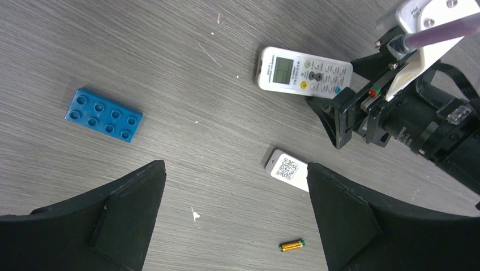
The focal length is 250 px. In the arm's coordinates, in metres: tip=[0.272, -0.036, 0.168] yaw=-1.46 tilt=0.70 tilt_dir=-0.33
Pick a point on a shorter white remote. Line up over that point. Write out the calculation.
Shorter white remote: pixel (285, 167)
Spot straight below the gripper: (192, 121)
Gap right in the picture ≈ 0.117 m
Gap up in the picture ≈ -0.066 m
Picture right, in the arm's axes = (cos(yaw), sin(yaw)) = (cos(-1.46), sin(-1.46)) = (0.111, -0.994)
Picture up, in the arm's axes = (-sin(yaw), cos(yaw)) = (0.994, 0.111)
Move = gap right * picture right + gap up * picture up = 0.117 * (0.111, -0.994) + (-0.066) * (0.994, 0.111) = (-0.053, -0.124) m
Goal = tip + move = (0.272, -0.036) + (-0.053, -0.124) = (0.219, -0.160) m
Length of the move = sqrt((-0.053)^2 + (-0.124)^2) = 0.135 m
Lined up to begin with (within 0.02 m)? 0.135 >= 0.02, so no
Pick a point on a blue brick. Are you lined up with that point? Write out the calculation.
Blue brick: pixel (94, 111)
Spot straight below the gripper: (192, 121)
Gap right in the picture ≈ -0.097 m
Gap up in the picture ≈ 0.020 m
Picture right, in the arm's axes = (cos(yaw), sin(yaw)) = (cos(-1.46), sin(-1.46)) = (0.111, -0.994)
Picture up, in the arm's axes = (-sin(yaw), cos(yaw)) = (0.994, 0.111)
Move = gap right * picture right + gap up * picture up = -0.097 * (0.111, -0.994) + 0.020 * (0.994, 0.111) = (0.009, 0.099) m
Goal = tip + move = (0.272, -0.036) + (0.009, 0.099) = (0.281, 0.063) m
Length of the move = sqrt(0.009^2 + 0.099^2) = 0.099 m
Lined up (within 0.02 m)? 0.099 >= 0.02, so no
